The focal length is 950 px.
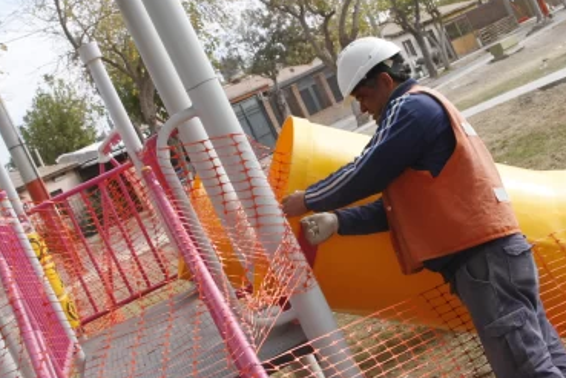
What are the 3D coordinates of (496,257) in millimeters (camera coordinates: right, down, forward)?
(868, 278, 3866)

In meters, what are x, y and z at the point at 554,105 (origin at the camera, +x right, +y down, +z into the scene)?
(4.07, -1.25, 14.23)

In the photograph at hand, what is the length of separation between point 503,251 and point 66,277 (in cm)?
581

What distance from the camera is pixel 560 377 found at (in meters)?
3.81

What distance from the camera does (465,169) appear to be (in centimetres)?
385

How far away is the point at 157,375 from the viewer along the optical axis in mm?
4813

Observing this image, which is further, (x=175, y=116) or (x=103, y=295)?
(x=103, y=295)

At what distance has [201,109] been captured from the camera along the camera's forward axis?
391 centimetres

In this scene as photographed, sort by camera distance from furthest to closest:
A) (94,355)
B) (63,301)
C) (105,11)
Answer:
1. (105,11)
2. (63,301)
3. (94,355)

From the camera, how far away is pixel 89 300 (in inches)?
346

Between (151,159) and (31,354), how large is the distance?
1.26 metres

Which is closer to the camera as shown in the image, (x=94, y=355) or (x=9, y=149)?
(x=94, y=355)

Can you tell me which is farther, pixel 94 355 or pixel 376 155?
pixel 94 355

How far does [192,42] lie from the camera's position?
12.7 feet

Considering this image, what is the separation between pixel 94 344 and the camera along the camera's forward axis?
7115 mm

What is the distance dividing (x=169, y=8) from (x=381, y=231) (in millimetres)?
1367

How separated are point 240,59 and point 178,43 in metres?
56.4

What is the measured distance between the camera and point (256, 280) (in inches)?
179

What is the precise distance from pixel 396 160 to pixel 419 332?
2743 millimetres

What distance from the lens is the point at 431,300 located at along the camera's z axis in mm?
4731

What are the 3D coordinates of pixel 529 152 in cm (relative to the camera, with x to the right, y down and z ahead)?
(308, -45, 1183)

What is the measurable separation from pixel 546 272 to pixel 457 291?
79cm

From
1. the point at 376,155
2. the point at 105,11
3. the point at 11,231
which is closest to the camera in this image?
the point at 376,155
